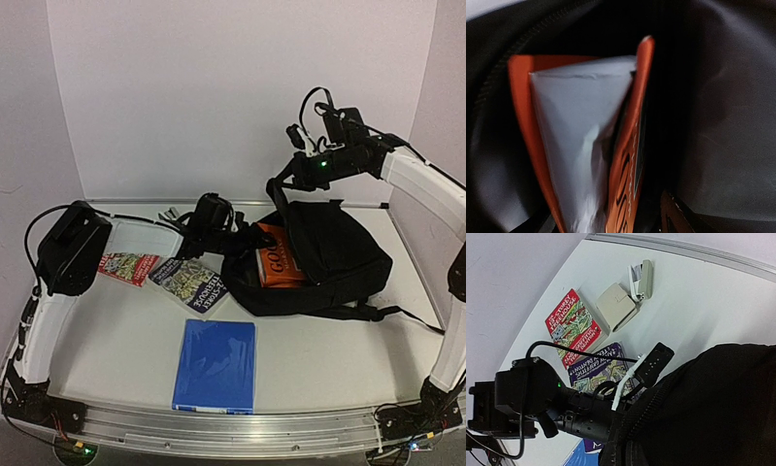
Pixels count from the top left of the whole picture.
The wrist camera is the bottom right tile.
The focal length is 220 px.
What is the true 3D distance from the surface at column 475, row 294 to the small beige box located at column 616, row 305? In cm, please. Return JSON.
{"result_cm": 44.7}
In terms of depth, which comes first from the camera: the surface at column 691, row 297 or the small beige box located at column 616, row 305? Return JSON.
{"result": "surface at column 691, row 297"}
What's the camera depth reading for the surface at column 501, row 295? In cm, please. Return JSON.
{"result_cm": 61.3}
Give the depth of the surface at column 493, row 266 relative to the camera. In cm, please. Return JSON.
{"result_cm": 55.3}
Camera distance of the surface at column 482, row 372? In cm, please. Return JSON.
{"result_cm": 67.2}
How far is the surface at column 652, row 254 from me, looking through this camera? In cm, please. Return JSON.
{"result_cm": 51.3}
Camera-to-surface at column 475, row 294 range? In cm, please. Return JSON.
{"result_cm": 55.0}
Find the depth of the surface at column 705, row 334. In cm, please. Return JSON.
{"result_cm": 38.1}
